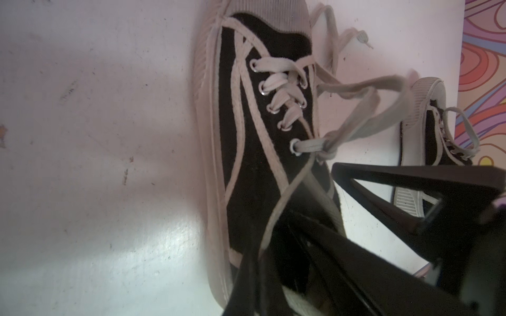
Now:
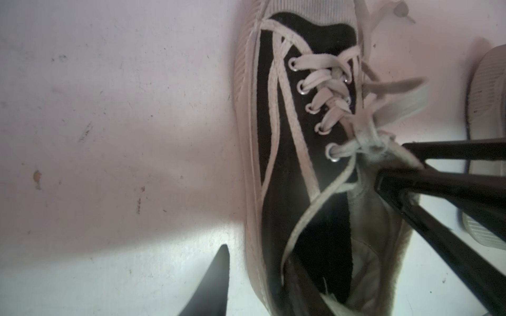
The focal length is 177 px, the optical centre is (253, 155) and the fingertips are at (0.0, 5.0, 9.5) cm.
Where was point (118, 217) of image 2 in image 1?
[101, 187]
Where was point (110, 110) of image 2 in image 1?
[101, 71]
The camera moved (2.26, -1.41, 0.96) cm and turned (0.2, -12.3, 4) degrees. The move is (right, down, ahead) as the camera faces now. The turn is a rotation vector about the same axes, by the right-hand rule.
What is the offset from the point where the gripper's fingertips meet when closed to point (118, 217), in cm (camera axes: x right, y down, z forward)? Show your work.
Same point in image 1: (101, 187)
Lens distortion: small
Without the rotation = (101, 187) rotated by (-0.2, 12.3, -4) degrees = (160, 191)
Parallax in x = 160 − 118 = 42 px
Pixels from centre = 160 − 253 = -93 px
Depth = (focal length × move right − pixels from centre × move ahead) ÷ parallax = (177 × 2.26 − (-93) × 0.96) ÷ 42 = (400.02 − (-89.28)) ÷ 42 = 489.3 ÷ 42 = 11.7 cm
Right of the camera ≈ -9.0 cm
Down from the camera ≈ 3.8 cm
Offset = (right, down, depth) − fingertips = (-9.0, 3.8, 11.7) − (0.0, 5.0, 9.5) = (-9.0, -1.2, 2.2) cm
Would the fingertips close on that exact spot? no
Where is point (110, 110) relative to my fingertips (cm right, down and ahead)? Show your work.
Same point in image 1: (101, 71)
Lens distortion: small
Without the rotation = (101, 71) rotated by (-0.2, 12.3, -4) degrees = (153, 92)
Parallax in x = 153 − 110 = 43 px
Pixels from centre = 153 − 253 = -100 px
Depth = (focal length × move right − pixels from centre × move ahead) ÷ parallax = (177 × 2.26 − (-100) × 0.96) ÷ 43 = (400.02 − (-96)) ÷ 43 = 496.02 ÷ 43 = 11.5 cm
Right of the camera = (x − centre x) × depth ÷ focal length = (110 − 253) × 11.5 ÷ 177 = -9.3 cm
Down from the camera = (y − centre y) × depth ÷ focal length = (110 − 155) × 11.5 ÷ 177 = -2.9 cm
Offset = (right, down, depth) − fingertips = (-9.3, -2.9, 11.5) − (0.0, 5.0, 9.5) = (-9.3, -7.9, 2.0) cm
Would the fingertips close on that exact spot? no
